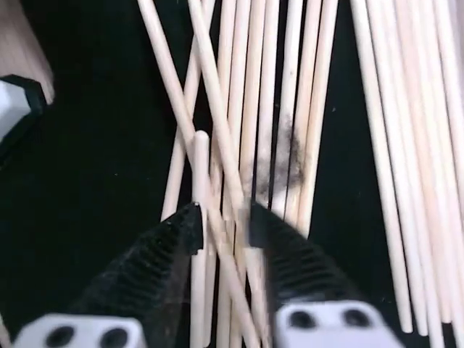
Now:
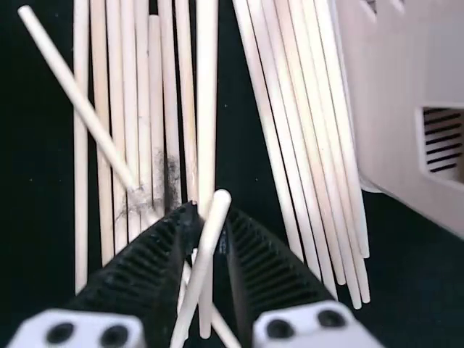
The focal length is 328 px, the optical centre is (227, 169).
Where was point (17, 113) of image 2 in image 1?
[117, 95]
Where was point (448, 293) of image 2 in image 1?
out of view
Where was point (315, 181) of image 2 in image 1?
[426, 199]
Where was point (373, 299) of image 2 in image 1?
out of view
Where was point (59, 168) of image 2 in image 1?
[151, 160]
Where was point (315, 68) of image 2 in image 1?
[435, 77]
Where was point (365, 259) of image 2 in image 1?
out of view
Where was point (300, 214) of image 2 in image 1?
[408, 236]
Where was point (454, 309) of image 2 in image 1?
out of view
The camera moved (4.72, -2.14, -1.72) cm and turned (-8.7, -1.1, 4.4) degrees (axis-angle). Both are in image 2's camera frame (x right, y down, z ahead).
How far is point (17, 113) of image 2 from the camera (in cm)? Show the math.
Match in image 1: (117, 95)
Lens distortion: small
Without the rotation = (117, 95) rotated by (8.7, 1.1, -4.4) degrees = (112, 50)
Parallax in x = 112 − 17 = 95 px
Pixels from centre = 112 − 227 = -115 px
Depth = (focal length × move right − pixels from centre × move ahead) / parallax = (328 × 4.72 − (-115) × (-1.72)) / 95 = (1548.16 − 197.8) / 95 = 1350.36 / 95 = 14.2 cm
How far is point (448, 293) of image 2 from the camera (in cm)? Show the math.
Match in image 1: out of view, so can't triangulate
Depth ≈ 18.5 cm
